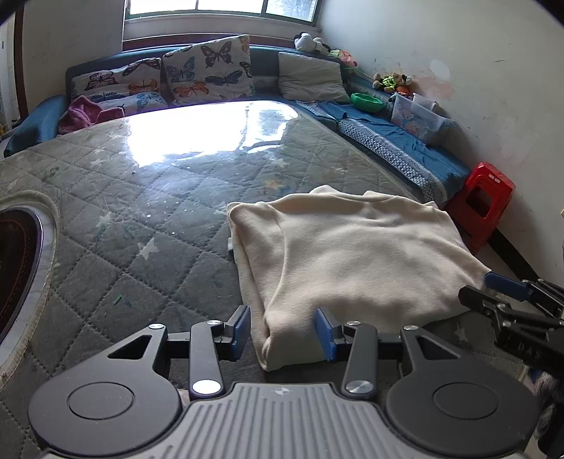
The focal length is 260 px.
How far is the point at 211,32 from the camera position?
1.755m

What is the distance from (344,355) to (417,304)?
0.138 m

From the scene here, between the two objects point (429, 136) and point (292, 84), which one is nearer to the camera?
point (429, 136)

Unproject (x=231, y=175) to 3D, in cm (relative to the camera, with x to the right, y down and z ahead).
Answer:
(-6.4, -8.9, 30.9)

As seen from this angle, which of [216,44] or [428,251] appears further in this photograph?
[216,44]

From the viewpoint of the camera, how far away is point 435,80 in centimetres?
148.8

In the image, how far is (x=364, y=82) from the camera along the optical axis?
1.910 meters

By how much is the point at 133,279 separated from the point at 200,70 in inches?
67.88

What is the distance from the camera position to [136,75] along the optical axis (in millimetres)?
1164

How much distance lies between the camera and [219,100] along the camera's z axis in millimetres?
1506

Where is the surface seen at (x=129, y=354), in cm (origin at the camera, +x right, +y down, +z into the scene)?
(-5.5, 3.8, 7.6)

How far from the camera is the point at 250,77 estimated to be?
1.585 m

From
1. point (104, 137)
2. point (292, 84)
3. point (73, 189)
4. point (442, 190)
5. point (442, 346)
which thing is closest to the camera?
point (442, 346)

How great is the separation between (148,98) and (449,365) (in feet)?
5.508

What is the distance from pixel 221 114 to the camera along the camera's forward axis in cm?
45.0

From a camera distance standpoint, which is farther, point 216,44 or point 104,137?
point 216,44

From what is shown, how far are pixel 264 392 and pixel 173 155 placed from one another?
13.54 inches

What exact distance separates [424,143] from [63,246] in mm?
1988

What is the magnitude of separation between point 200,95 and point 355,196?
1593 mm

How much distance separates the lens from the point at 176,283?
199 millimetres

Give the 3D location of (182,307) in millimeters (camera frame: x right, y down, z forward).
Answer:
(-78, 45, 187)

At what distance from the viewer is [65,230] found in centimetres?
20.6

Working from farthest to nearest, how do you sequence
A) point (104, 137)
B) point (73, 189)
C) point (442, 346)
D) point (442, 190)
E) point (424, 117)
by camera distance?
point (424, 117) → point (442, 190) → point (104, 137) → point (73, 189) → point (442, 346)
